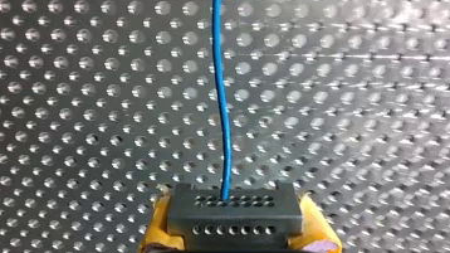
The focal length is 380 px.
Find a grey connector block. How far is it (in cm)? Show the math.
Location: (233, 210)
Edges: (167, 216), (301, 216)
Apparent size = 301 - 167 = 134 px
True size: about 4.1 cm
Distance = focal length * true size / apparent size = 380 * 4.1 / 134 = 11.6 cm
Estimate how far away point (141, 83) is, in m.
0.292
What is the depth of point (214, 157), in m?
0.307
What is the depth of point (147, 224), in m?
0.332
